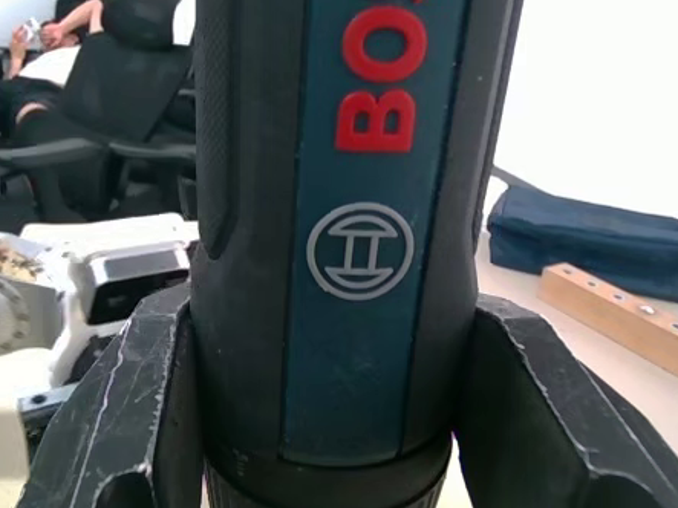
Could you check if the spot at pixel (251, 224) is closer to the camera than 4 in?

Yes

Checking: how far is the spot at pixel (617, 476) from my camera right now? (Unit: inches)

Approximately 2.3 in

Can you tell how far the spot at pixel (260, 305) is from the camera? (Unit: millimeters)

Approximately 67 mm

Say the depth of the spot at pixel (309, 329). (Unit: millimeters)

Approximately 68 mm

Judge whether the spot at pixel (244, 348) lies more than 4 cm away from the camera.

Yes

